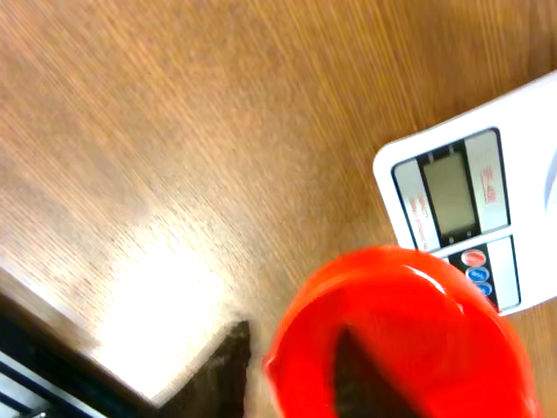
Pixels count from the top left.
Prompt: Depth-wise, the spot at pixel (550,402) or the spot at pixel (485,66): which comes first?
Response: The spot at pixel (485,66) is the nearer one.

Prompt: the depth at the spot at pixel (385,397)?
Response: 5.9 centimeters, roughly.

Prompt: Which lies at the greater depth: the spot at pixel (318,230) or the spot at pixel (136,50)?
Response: The spot at pixel (318,230) lies farther out.

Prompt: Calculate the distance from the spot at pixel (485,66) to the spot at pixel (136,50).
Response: About 16.7 centimeters, straight-line.

